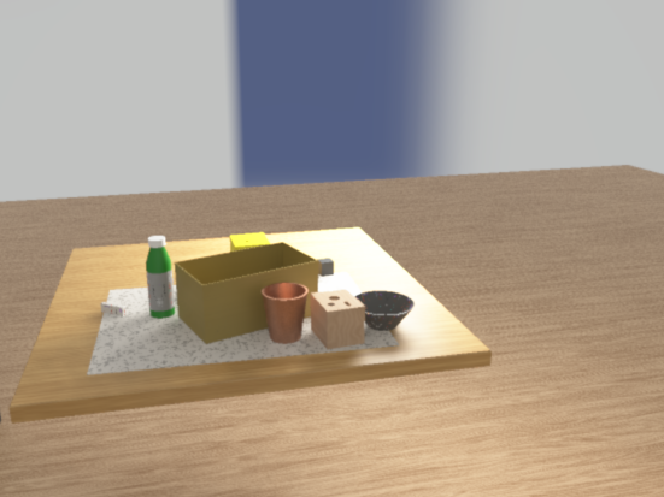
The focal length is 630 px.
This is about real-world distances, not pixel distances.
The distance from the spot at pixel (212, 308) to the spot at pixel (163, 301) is 14.5cm.
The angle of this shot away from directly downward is 71 degrees.
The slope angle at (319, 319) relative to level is 90 degrees.
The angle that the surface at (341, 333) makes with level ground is 90 degrees.
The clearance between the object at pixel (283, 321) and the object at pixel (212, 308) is 0.7cm.
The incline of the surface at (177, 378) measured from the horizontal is 0 degrees.
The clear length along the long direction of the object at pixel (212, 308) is 22.2cm.
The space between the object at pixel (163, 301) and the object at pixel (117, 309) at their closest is 4.4cm.
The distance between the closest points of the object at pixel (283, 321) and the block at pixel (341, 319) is 1.4cm.
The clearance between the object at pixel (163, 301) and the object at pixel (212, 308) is 1.2cm.
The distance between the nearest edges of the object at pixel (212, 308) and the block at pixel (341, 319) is 4.2cm.
